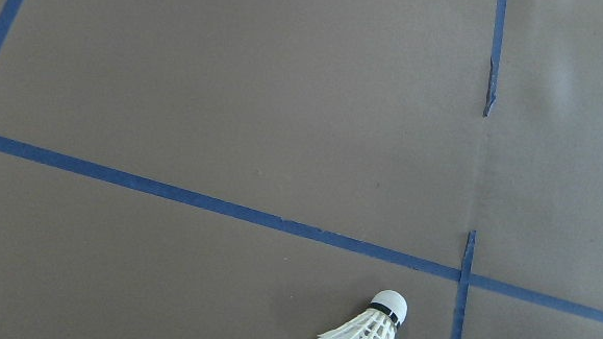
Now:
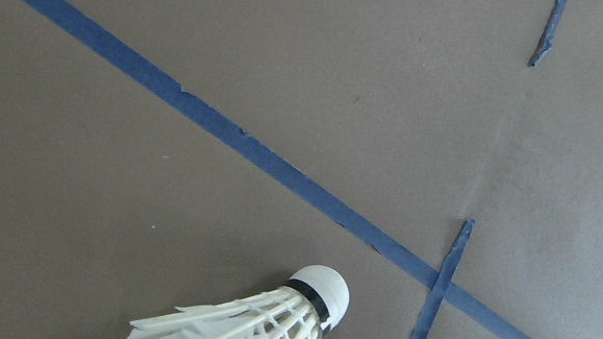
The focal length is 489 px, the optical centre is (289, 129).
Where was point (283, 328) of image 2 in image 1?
[374, 331]
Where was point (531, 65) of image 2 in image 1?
[485, 115]
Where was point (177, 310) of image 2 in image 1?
[318, 336]
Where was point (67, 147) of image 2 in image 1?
[238, 271]
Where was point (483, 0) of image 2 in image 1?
[439, 88]
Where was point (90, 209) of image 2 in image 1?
[258, 298]
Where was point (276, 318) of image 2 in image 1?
[369, 327]
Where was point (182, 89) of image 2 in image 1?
[282, 219]
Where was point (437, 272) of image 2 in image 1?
[460, 270]
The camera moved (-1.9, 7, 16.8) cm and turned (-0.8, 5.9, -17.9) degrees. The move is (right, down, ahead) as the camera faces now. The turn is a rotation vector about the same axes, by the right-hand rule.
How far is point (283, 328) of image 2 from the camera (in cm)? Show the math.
Same point in image 1: (374, 331)
Lens distortion: small
Without the rotation = (374, 331) rotated by (0.8, -5.9, 17.9) degrees = (259, 330)
Disparity in x = 259 - 283 = -24 px
Pixels from centre = 259 - 289 = -30 px
Depth = (focal length × move right - pixels from centre × move ahead) / disparity = (489 × (-1.9) - (-30) × 16.8) / (-24) = (-929.1 - (-504)) / (-24) = -425.1 / (-24) = 17.7 cm
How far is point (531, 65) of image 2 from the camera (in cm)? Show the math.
Same point in image 1: (485, 115)
Lens distortion: small
Without the rotation = (485, 115) rotated by (0.8, -5.9, 17.9) degrees = (425, 160)
Disparity in x = 425 - 531 = -106 px
Pixels from centre = 425 - 289 = 136 px
Depth = (focal length × move right - pixels from centre × move ahead) / disparity = (489 × (-1.9) - 136 × 16.8) / (-106) = (-929.1 - 2284.8) / (-106) = -3213.9 / (-106) = 30.3 cm
